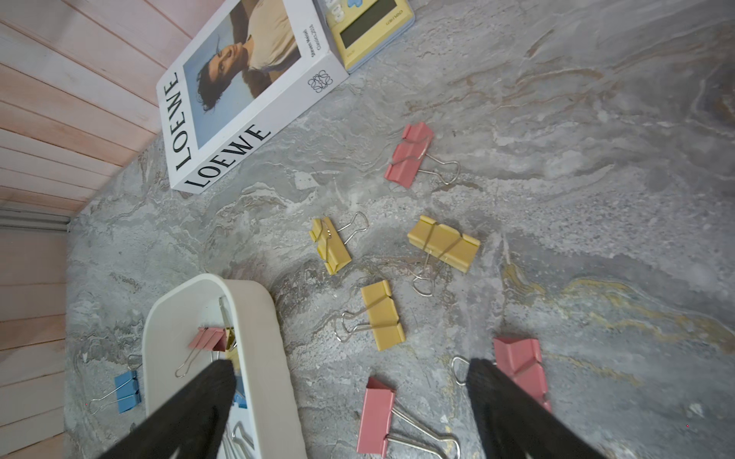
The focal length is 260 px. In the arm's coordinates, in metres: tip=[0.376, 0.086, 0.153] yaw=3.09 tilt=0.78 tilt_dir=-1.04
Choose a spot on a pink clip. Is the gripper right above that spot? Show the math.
Pink clip: pixel (516, 352)
Where the gripper would land: (433, 316)
Offset right in the image ≈ 0.058 m
Offset up in the image ≈ -0.016 m
Image right, in the arm's axes = (cos(yaw), sin(yaw)) = (cos(3.09), sin(3.09)) = (-0.999, 0.052)
Image up, in the arm's axes = (-sin(yaw), cos(yaw)) = (-0.052, -0.999)
Move = offset right · image right + offset up · image up = 0.058 · (-0.999, 0.052) + (-0.016) · (-0.052, -0.999) = (-0.057, 0.019) m
New position = tip + move = (0.376, 0.086) + (-0.057, 0.019) = (0.319, 0.105) m
Distance to move = √((-0.057)² + 0.019²) = 0.060 m
Lined up (within 0.02 m)? 0.060 ≥ 0.02, so no
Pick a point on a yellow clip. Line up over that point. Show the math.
Yellow clip: pixel (435, 238)
Where the gripper would land: (433, 316)
Offset right in the image ≈ 0.008 m
Offset up in the image ≈ 0.059 m
Image right, in the arm's axes = (cos(yaw), sin(yaw)) = (cos(3.09), sin(3.09)) = (-0.999, 0.052)
Image up, in the arm's axes = (-sin(yaw), cos(yaw)) = (-0.052, -0.999)
Move = offset right · image right + offset up · image up = 0.008 · (-0.999, 0.052) + 0.059 · (-0.052, -0.999) = (-0.011, -0.059) m
New position = tip + move = (0.376, 0.086) + (-0.011, -0.059) = (0.365, 0.027) m
Distance to move = √((-0.011)² + (-0.059)²) = 0.060 m
Lined up before moving (within 0.02 m)? 0.060 ≥ 0.02, so no
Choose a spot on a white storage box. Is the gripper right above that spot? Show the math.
White storage box: pixel (187, 308)
Where the gripper would land: (433, 316)
Offset right in the image ≈ -0.289 m
Offset up in the image ≈ -0.010 m, after correcting for the viewing angle (in raw pixels, the point is above the landing spot)
Image right, in the arm's axes = (cos(yaw), sin(yaw)) = (cos(3.09), sin(3.09)) = (-0.999, 0.052)
Image up, in the arm's axes = (-sin(yaw), cos(yaw)) = (-0.052, -0.999)
Move = offset right · image right + offset up · image up = -0.289 · (-0.999, 0.052) + (-0.010) · (-0.052, -0.999) = (0.289, -0.005) m
New position = tip + move = (0.376, 0.086) + (0.289, -0.005) = (0.665, 0.081) m
Distance to move = √(0.289² + (-0.005)²) = 0.289 m
Lined up (within 0.02 m)? 0.289 ≥ 0.02, so no
